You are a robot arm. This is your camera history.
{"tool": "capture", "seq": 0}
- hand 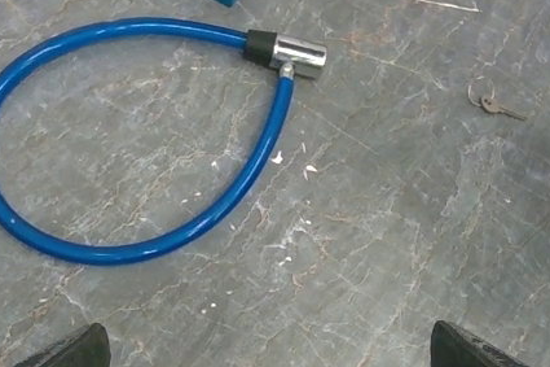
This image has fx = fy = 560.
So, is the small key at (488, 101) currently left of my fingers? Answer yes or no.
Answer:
no
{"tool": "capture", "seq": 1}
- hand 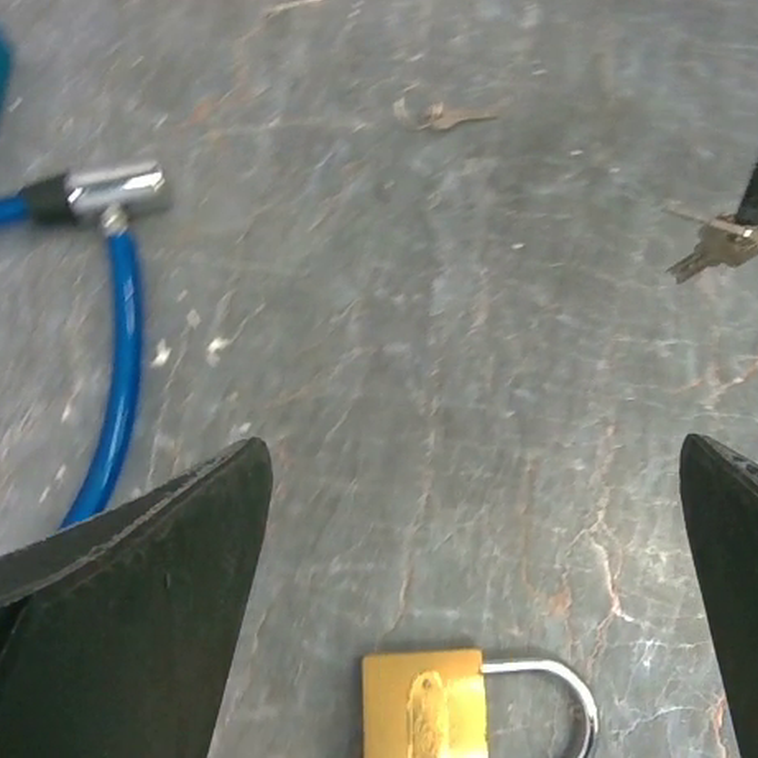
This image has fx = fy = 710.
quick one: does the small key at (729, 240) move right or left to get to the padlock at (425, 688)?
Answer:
left
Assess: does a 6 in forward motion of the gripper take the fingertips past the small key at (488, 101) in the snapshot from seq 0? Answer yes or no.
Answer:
no
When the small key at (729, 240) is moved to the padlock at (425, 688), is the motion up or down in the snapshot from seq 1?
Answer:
down
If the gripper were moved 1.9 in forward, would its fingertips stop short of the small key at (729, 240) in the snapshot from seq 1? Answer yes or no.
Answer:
yes
